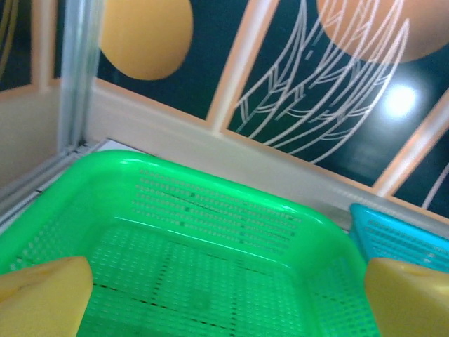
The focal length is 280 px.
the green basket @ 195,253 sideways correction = left 4.2 centimetres
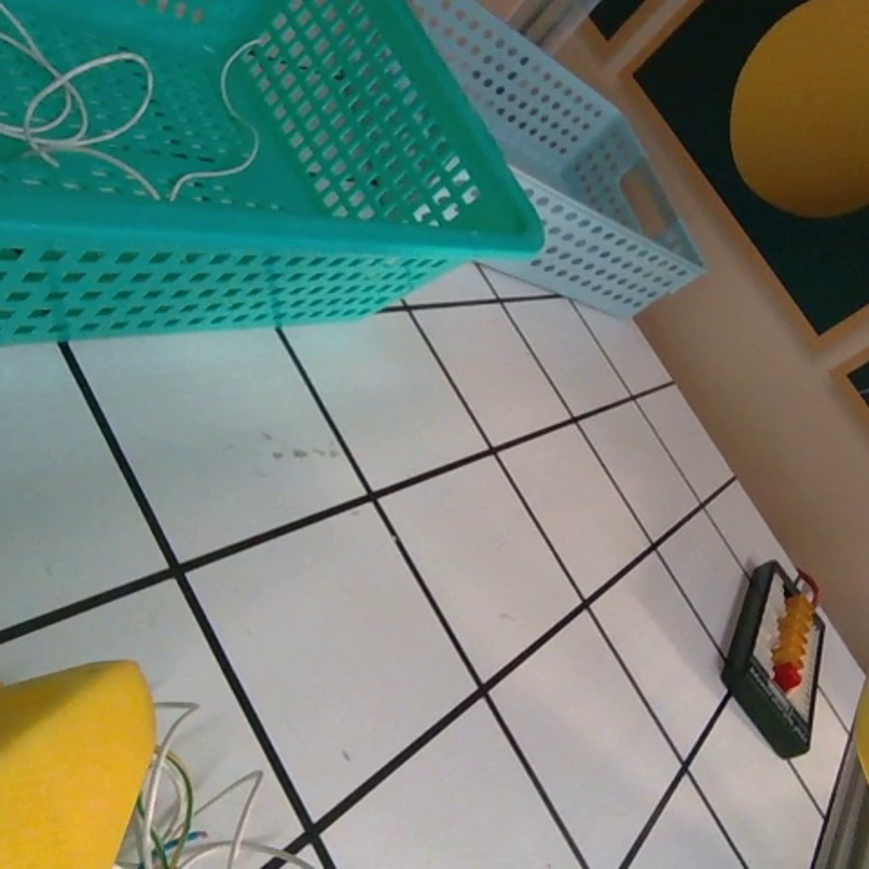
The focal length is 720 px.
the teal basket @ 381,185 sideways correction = left 6.3 centimetres
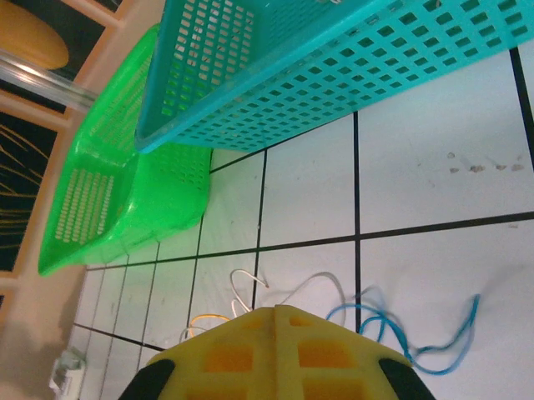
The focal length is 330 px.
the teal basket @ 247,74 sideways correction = left 1.3 centimetres
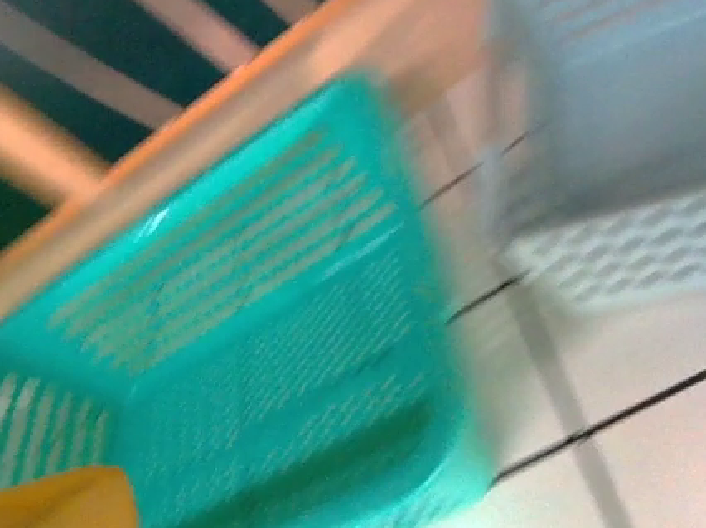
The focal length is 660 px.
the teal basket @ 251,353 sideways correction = left 11.5 centimetres
